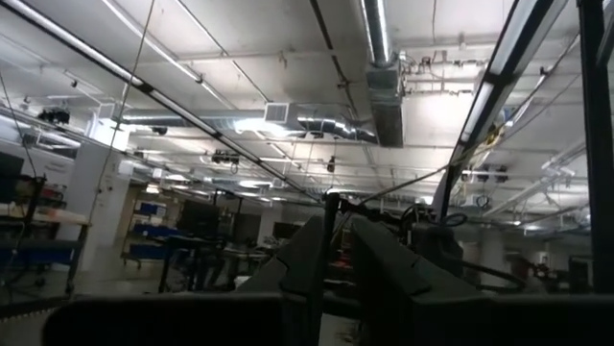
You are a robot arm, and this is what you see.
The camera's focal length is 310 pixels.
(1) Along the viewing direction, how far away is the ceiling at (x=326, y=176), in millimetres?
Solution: Around 6111 millimetres.
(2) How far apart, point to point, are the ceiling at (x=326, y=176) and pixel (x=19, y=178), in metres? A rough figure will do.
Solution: Around 4.46 metres.
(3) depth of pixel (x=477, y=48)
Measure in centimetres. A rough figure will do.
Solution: Around 266 centimetres.
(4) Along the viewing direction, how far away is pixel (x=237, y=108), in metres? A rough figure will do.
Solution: Around 4.33 metres.
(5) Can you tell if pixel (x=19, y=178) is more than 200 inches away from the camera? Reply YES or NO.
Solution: NO.
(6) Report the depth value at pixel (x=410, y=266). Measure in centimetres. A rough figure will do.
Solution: Around 7 centimetres.
